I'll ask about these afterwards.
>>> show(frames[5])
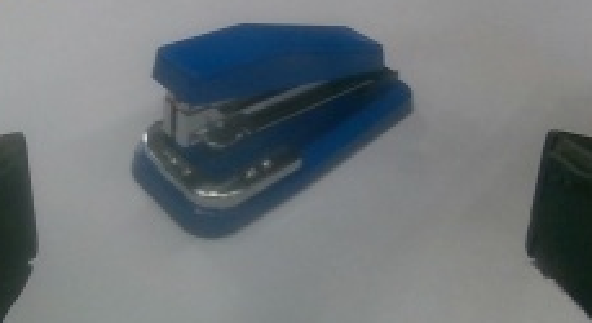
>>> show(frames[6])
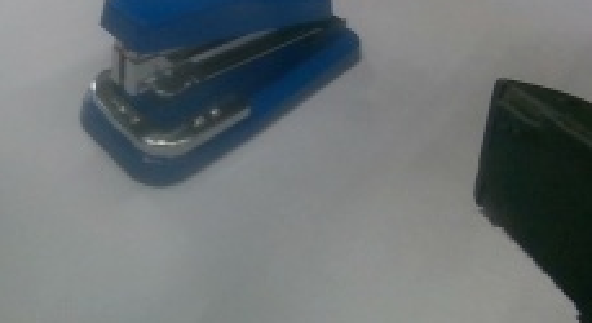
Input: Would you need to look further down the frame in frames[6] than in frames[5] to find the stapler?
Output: no
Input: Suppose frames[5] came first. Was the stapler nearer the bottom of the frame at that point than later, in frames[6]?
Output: yes
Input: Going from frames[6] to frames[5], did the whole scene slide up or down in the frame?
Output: down
